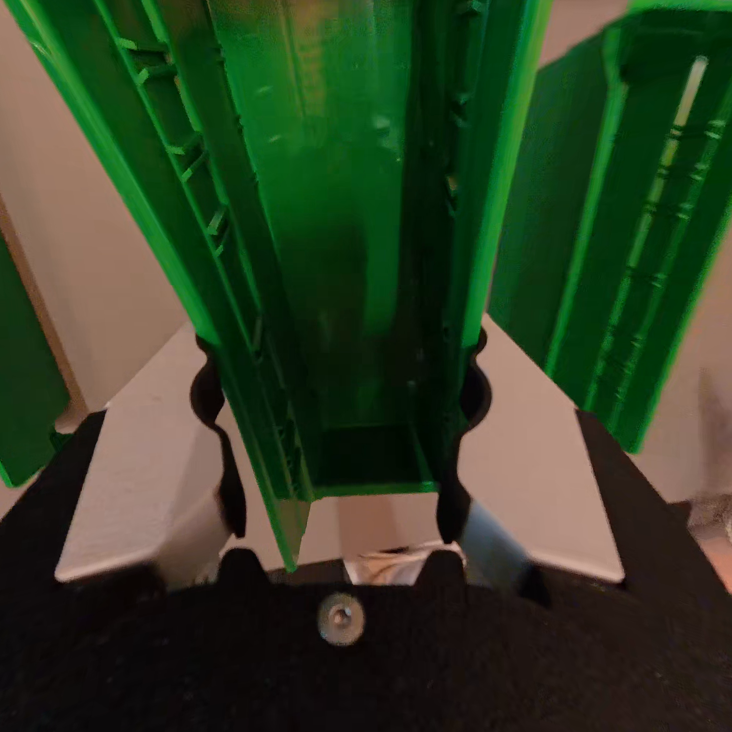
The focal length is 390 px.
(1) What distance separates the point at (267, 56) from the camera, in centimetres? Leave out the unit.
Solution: 13.9
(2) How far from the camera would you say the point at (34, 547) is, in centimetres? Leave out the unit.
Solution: 5.9
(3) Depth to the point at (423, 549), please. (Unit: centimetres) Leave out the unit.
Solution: 56.1
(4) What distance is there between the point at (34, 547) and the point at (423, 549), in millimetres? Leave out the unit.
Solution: 565
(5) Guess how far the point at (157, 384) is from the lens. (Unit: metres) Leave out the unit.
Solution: 0.093
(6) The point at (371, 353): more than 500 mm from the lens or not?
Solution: no
